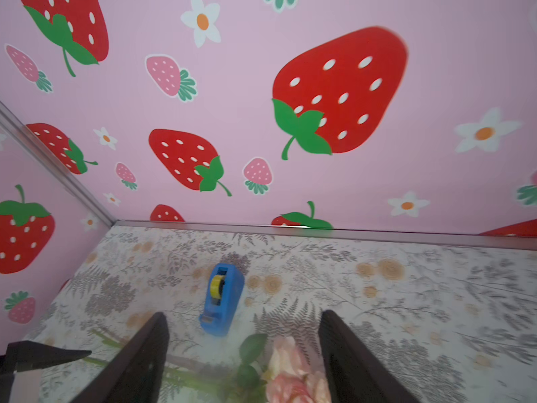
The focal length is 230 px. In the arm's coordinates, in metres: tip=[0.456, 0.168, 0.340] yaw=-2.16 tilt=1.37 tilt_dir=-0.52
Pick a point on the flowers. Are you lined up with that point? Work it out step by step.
Flowers: at (288, 370)
Going straight down, the gripper lands: below the image
Gap right in the image ≈ -0.028 m
Gap up in the image ≈ 0.056 m
Image right, in the arm's axes = (cos(yaw), sin(yaw)) = (cos(-2.16), sin(-2.16)) = (-0.556, -0.831)
Image up, in the arm's axes = (-sin(yaw), cos(yaw)) = (0.831, -0.556)
Move = gap right × image right + gap up × image up = -0.028 × (-0.556, -0.831) + 0.056 × (0.831, -0.556) = (0.062, -0.008) m
New position = tip + move = (0.456, 0.168) + (0.062, -0.008) = (0.518, 0.160) m
Distance to move = √(0.062² + (-0.008)²) = 0.063 m
Lined up (within 0.02 m)? 0.063 ≥ 0.02, so no
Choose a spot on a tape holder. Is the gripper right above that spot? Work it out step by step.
Tape holder: at (221, 300)
Going straight down, the gripper lands: below the image
Gap right in the image ≈ -0.146 m
Gap up in the image ≈ 0.179 m
Image right, in the arm's axes = (cos(yaw), sin(yaw)) = (cos(-2.16), sin(-2.16)) = (-0.556, -0.831)
Image up, in the arm's axes = (-sin(yaw), cos(yaw)) = (0.831, -0.556)
Move = gap right × image right + gap up × image up = -0.146 × (-0.556, -0.831) + 0.179 × (0.831, -0.556) = (0.230, 0.022) m
New position = tip + move = (0.456, 0.168) + (0.230, 0.022) = (0.686, 0.190) m
Distance to move = √(0.230² + 0.022²) = 0.231 m
Lined up (within 0.02 m)? 0.231 ≥ 0.02, so no
